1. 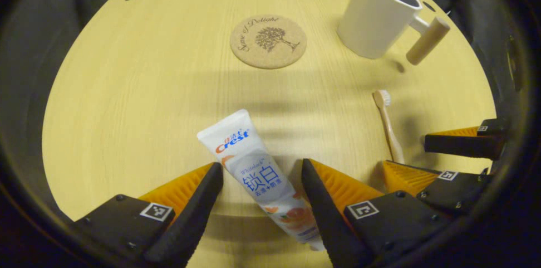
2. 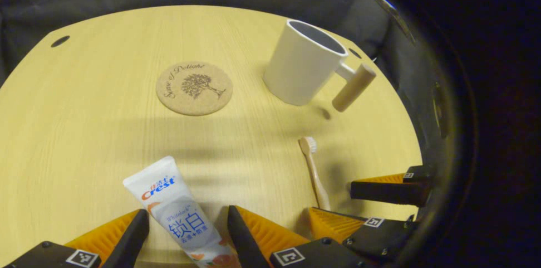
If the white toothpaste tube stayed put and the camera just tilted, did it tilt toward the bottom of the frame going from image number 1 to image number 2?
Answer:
no
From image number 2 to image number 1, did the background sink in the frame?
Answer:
no
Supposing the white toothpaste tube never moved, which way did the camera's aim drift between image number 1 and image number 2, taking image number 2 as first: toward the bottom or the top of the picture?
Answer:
the bottom
